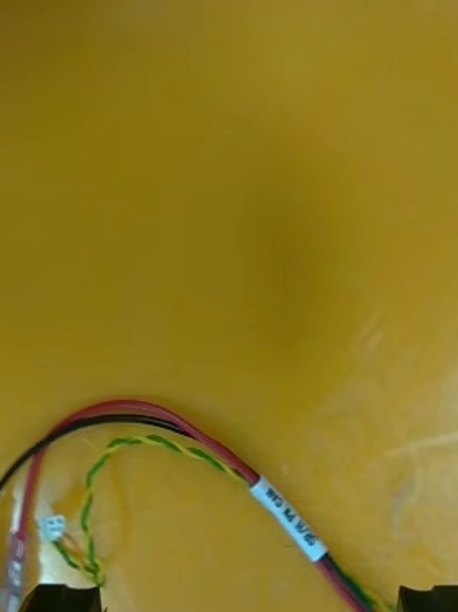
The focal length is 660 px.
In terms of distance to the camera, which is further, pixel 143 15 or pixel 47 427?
pixel 47 427

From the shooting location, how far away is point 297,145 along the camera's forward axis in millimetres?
138

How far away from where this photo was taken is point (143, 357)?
153mm

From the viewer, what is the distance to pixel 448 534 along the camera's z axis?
15.3 cm

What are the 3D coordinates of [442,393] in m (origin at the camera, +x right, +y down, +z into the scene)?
(0.048, 0.020, 0.146)

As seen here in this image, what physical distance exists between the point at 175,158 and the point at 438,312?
0.066 metres

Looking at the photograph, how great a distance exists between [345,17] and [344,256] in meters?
0.049

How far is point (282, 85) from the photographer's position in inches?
5.33

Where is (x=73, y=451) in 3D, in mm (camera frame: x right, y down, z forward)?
(-37, 35, 160)

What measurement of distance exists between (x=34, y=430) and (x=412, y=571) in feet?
0.317

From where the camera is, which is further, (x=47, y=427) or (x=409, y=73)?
(x=47, y=427)

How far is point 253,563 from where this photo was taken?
0.161 meters

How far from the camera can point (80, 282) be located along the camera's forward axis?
0.493 ft

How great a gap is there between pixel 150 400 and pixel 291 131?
0.226ft

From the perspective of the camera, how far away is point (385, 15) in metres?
0.130

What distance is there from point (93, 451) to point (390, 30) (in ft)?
0.380

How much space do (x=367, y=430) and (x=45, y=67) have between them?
0.107 m

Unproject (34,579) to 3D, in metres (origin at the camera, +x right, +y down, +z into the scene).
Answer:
(-0.050, 0.070, 0.170)

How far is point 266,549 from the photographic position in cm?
15.9

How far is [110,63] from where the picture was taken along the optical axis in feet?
0.455

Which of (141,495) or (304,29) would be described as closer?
(304,29)
